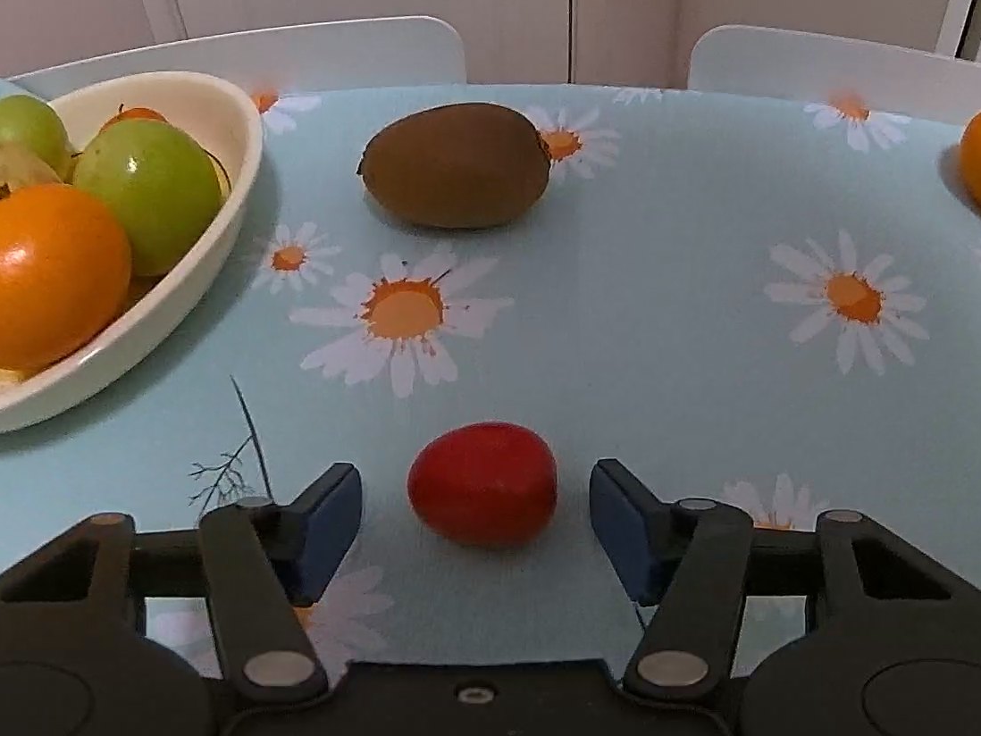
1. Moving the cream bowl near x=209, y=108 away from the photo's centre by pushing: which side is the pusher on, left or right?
right
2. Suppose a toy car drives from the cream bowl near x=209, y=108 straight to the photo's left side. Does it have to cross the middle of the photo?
no
